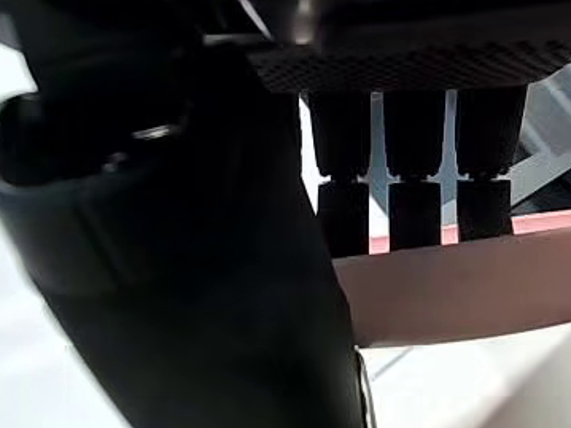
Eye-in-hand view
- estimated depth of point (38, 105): 55 mm.
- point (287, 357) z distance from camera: 61 mm.
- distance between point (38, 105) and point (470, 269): 73 mm.
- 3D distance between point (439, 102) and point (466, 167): 21 mm.
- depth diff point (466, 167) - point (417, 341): 30 mm.
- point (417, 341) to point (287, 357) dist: 43 mm.
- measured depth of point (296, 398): 64 mm.
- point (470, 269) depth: 89 mm.
